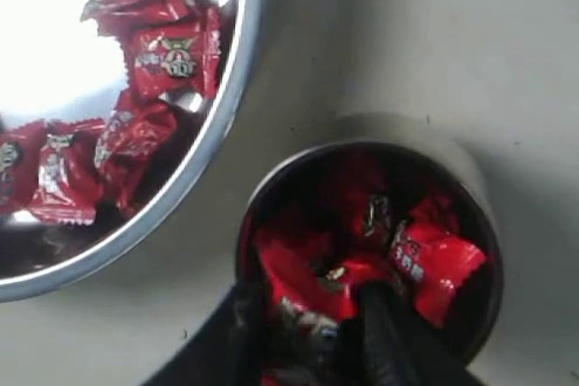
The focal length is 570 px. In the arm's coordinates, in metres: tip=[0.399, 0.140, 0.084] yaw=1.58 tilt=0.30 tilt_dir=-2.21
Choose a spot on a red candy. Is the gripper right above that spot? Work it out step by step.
Red candy: at (305, 373)
Where the gripper would land: (313, 321)
Gap right in the picture: about 0.002 m
Gap up in the picture: about -0.002 m
Picture right, in the arm's axes = (cos(yaw), sin(yaw)) = (cos(1.58), sin(1.58)) = (-0.009, 1.000)
Picture up, in the arm's axes = (-sin(yaw), cos(yaw)) = (-1.000, -0.009)
Move = gap right * picture right + gap up * picture up = 0.002 * (-0.009, 1.000) + (-0.002) * (-1.000, -0.009) = (0.002, 0.002) m
New position = tip + move = (0.399, 0.140) + (0.002, 0.002) = (0.401, 0.142) m
Length of the move = sqrt(0.002^2 + 0.002^2) = 0.003 m
Lined up (within 0.02 m)? 0.003 < 0.02, so yes
